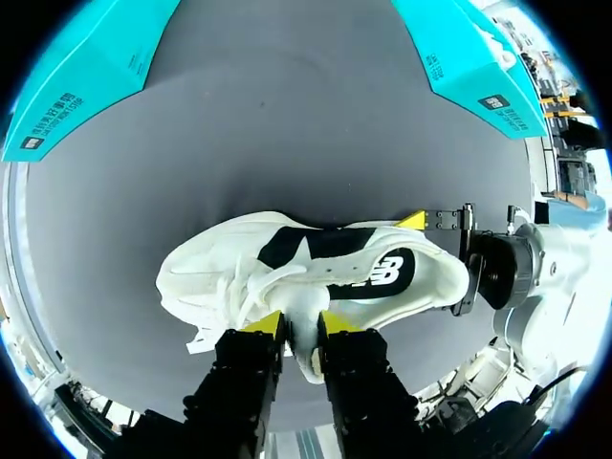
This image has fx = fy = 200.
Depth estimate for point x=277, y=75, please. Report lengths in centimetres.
Around 17.7 cm.
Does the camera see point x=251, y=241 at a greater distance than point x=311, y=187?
No
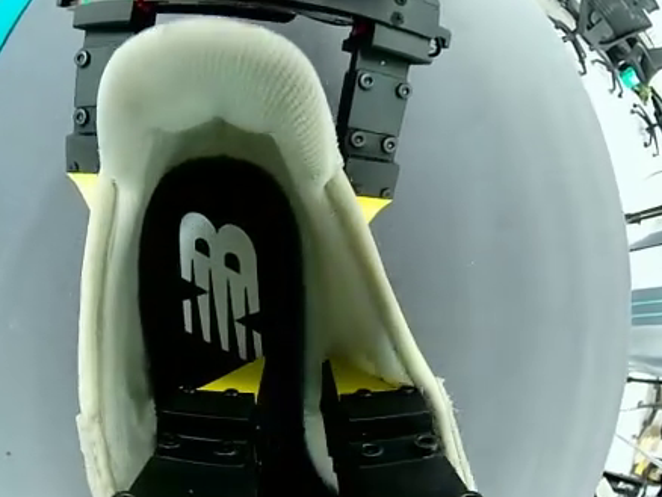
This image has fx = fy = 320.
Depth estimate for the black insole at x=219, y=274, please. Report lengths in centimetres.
Around 10.9 cm.
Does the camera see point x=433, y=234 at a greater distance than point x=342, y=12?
Yes
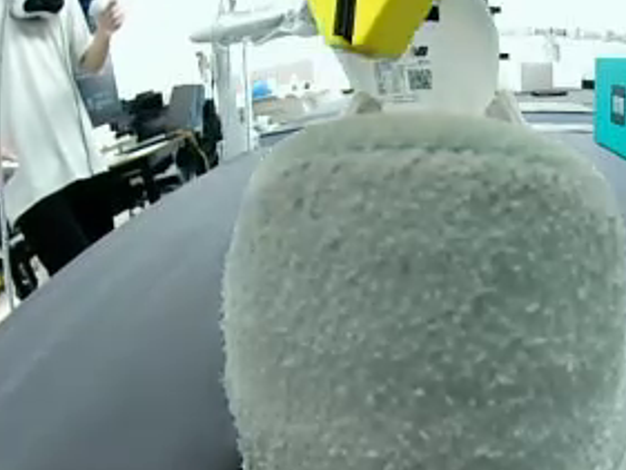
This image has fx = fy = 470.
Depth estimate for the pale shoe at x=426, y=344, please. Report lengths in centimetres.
Around 5.1 cm.
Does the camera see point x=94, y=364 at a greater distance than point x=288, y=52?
No
